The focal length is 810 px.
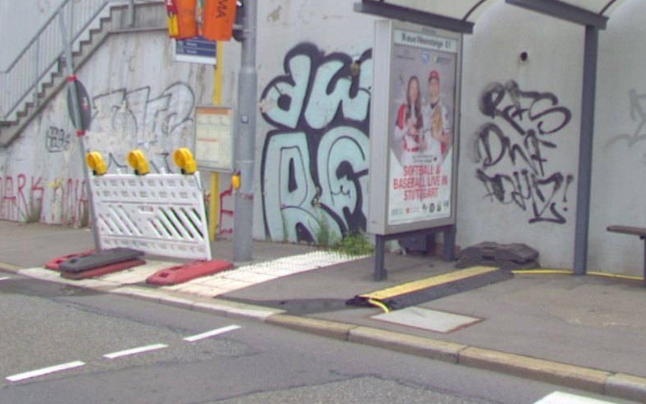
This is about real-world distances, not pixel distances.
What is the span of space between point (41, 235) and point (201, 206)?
5755mm

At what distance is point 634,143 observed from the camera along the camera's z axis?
7769 mm

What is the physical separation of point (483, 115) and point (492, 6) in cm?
119

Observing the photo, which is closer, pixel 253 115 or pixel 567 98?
pixel 567 98

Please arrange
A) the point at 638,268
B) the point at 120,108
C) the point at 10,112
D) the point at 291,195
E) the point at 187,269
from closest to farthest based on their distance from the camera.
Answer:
the point at 638,268
the point at 187,269
the point at 291,195
the point at 120,108
the point at 10,112

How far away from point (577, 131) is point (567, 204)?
0.73m

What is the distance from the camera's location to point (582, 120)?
8.11m

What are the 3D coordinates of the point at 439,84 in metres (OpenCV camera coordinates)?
(1.21, -1.19, 8.30)

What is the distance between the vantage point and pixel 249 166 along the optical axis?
36.5 feet

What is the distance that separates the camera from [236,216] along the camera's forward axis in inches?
442

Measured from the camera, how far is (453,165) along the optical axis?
28.2 feet

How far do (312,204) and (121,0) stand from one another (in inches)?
305

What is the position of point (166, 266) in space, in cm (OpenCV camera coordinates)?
(-184, 73, 973)

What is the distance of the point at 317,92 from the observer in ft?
33.9

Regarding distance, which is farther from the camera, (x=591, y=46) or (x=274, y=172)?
(x=274, y=172)

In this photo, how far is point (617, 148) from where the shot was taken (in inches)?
310

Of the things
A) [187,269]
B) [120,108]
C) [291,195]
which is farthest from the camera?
[120,108]

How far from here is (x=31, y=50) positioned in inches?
712

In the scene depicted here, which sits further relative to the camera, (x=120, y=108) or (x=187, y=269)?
(x=120, y=108)

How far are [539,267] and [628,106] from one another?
1791mm

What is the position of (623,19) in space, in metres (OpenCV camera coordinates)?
(2.99, -1.76, 7.82)

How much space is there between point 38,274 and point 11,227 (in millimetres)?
5764

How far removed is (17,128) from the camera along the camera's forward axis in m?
15.4
